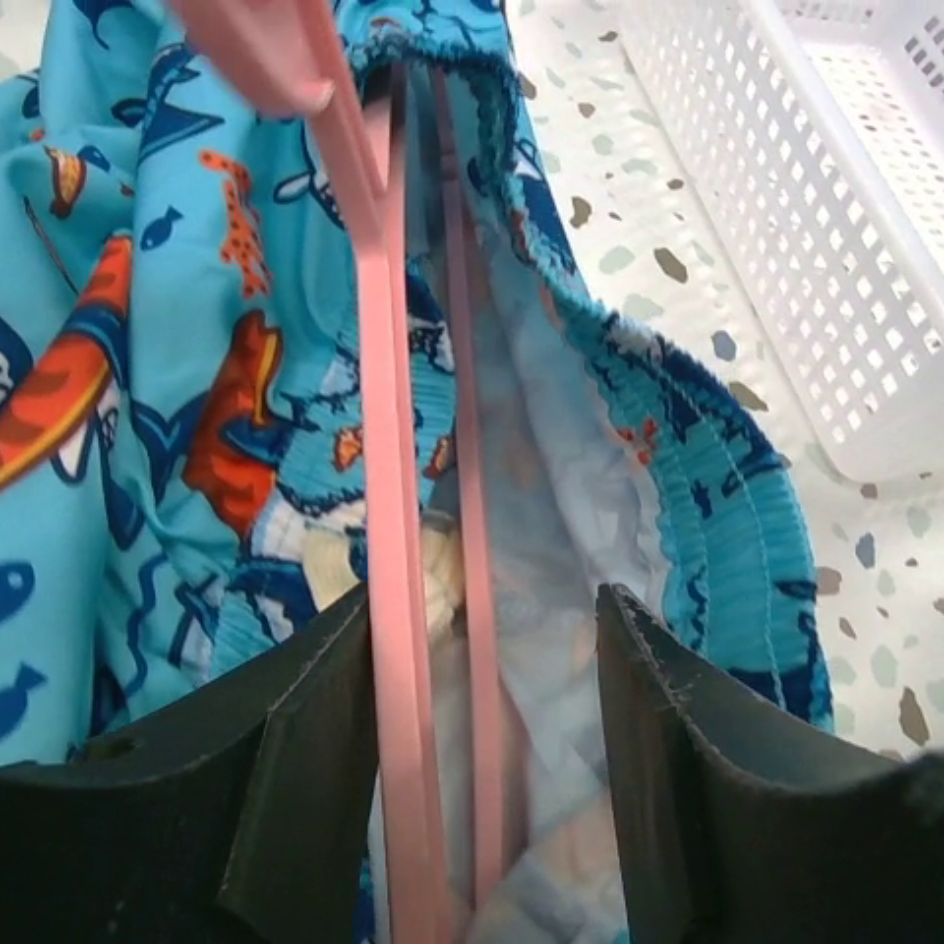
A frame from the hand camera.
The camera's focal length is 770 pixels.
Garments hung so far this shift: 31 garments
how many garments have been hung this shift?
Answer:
31 garments
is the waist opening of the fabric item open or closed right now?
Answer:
held open
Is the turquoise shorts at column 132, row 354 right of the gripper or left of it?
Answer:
Left
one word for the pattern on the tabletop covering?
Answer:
speckled
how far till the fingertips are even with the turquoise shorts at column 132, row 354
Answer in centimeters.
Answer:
~6.0 cm
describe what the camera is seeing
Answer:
A pink plastic hanger sits inside the open elastic waist of a printed blue garment, with dark gripper jaws in front and a white perforated basket on a speckled surface at the upper right.
